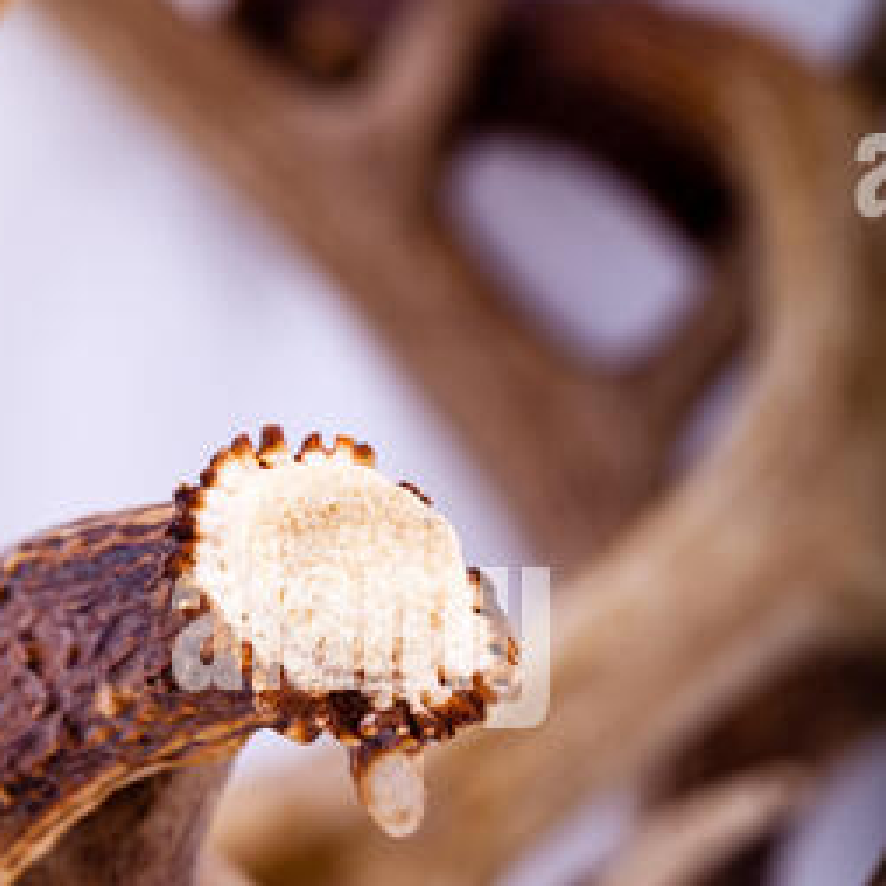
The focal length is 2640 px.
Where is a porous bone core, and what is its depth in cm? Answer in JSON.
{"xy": [341, 579], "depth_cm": 31.5}
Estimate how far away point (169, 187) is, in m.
0.68
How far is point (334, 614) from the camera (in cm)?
31.6
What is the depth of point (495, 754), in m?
0.62
